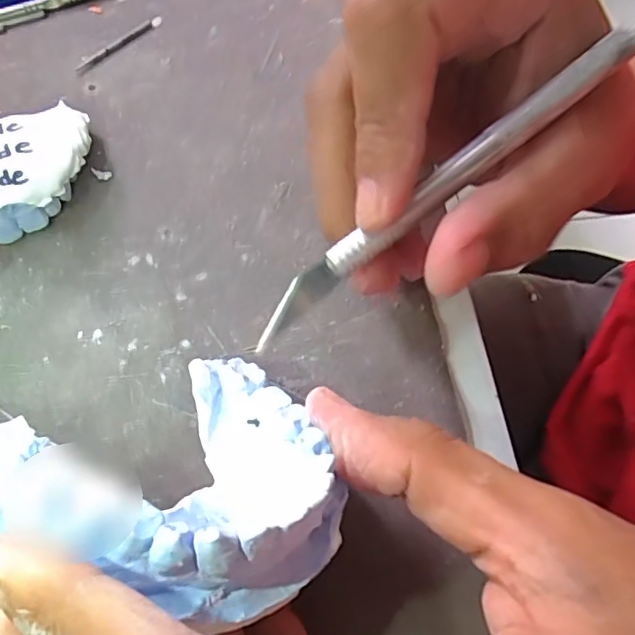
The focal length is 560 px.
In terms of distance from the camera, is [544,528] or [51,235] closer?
[544,528]

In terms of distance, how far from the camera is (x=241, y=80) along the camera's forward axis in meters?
0.225

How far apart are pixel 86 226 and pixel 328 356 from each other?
9.7 centimetres

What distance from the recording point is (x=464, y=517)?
11.2 centimetres

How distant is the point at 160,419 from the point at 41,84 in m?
0.159

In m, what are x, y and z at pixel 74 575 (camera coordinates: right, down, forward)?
(-0.036, 0.038, 0.078)

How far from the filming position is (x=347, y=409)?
0.121m

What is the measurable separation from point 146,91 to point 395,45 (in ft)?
0.449

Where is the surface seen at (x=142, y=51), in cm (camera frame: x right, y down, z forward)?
(-7.5, -11.3, 23.2)

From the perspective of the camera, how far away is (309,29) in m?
0.241

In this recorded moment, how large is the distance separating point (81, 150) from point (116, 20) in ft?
0.306

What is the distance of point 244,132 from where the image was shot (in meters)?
0.211

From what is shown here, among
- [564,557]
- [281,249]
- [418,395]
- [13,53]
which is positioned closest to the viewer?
[564,557]

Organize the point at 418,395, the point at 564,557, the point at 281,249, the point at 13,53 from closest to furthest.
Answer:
the point at 564,557
the point at 418,395
the point at 281,249
the point at 13,53

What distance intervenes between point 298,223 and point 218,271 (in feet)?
0.105

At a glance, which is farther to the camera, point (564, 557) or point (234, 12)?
point (234, 12)

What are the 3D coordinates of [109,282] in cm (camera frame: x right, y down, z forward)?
(-6.9, -1.1, 17.7)

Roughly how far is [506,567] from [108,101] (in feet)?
0.686

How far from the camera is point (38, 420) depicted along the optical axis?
0.152 meters

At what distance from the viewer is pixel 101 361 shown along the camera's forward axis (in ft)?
0.534

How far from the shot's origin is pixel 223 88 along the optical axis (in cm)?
22.3

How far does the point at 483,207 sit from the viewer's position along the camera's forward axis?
12.5 centimetres
